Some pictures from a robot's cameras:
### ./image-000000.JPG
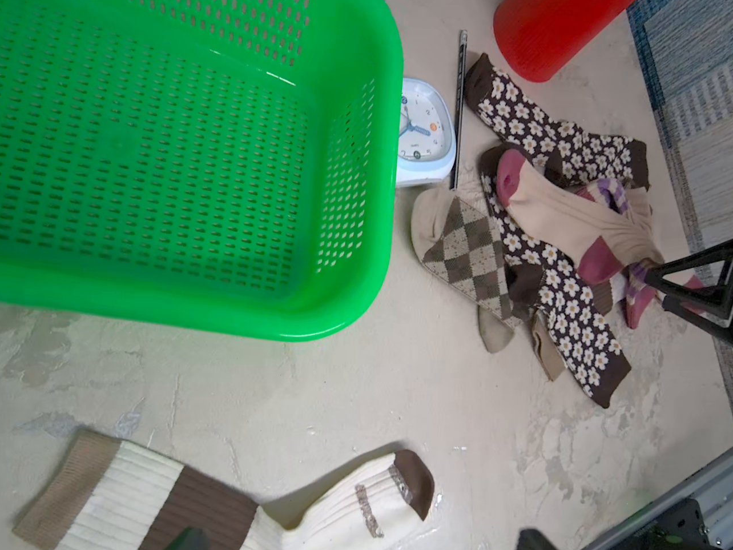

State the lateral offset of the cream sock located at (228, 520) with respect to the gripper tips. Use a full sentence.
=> The left/right displacement of the cream sock located at (228, 520) relative to the tool tip is 10.6 centimetres left.
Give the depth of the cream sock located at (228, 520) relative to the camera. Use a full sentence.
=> The cream sock located at (228, 520) lies at roughly 28.1 centimetres from the camera.
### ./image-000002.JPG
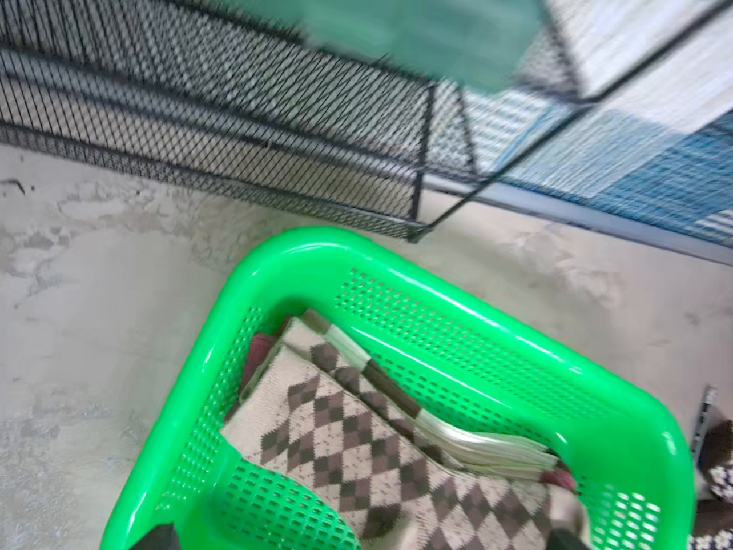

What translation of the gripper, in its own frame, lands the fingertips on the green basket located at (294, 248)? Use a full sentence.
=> To land the fingertips on the green basket located at (294, 248), translate the gripper 4.9 centimetres left, 2.4 centimetres up and 17.1 centimetres forward.
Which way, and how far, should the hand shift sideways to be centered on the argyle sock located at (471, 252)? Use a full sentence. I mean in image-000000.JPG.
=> Laterally, the argyle sock located at (471, 252) lies away from the gripper tips by 9.8 centimetres right.
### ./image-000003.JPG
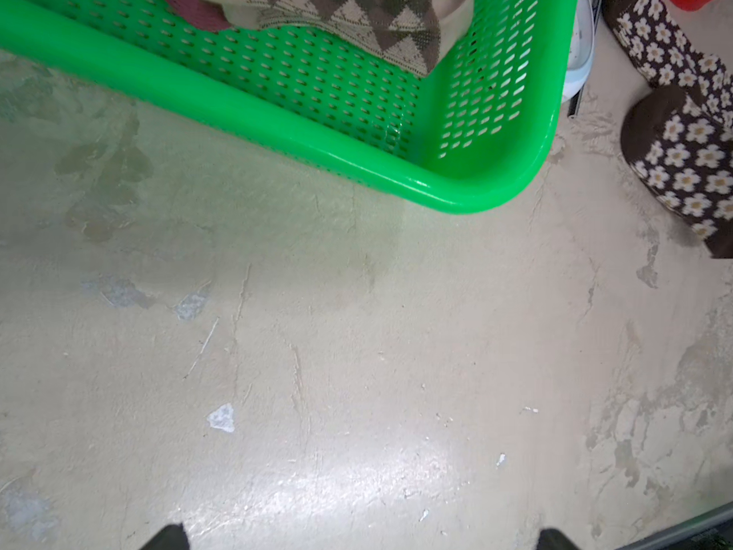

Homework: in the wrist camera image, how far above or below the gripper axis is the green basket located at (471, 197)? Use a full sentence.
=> Aligning the fingers with the green basket located at (471, 197), as seen in the wrist camera, takes a vertical move of 5.8 centimetres up.
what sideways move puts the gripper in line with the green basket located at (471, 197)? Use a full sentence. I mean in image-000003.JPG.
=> Taken left-right from the claw, the green basket located at (471, 197) is located 4.9 centimetres right.
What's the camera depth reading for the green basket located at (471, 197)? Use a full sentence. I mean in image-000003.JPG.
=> Relative to the camera, the green basket located at (471, 197) sits at a depth of 19.3 centimetres.
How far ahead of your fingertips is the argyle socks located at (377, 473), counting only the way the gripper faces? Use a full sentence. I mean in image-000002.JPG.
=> Projected onto the approach axis, the distance from the fingertips to the argyle socks located at (377, 473) comes to 15.1 centimetres.
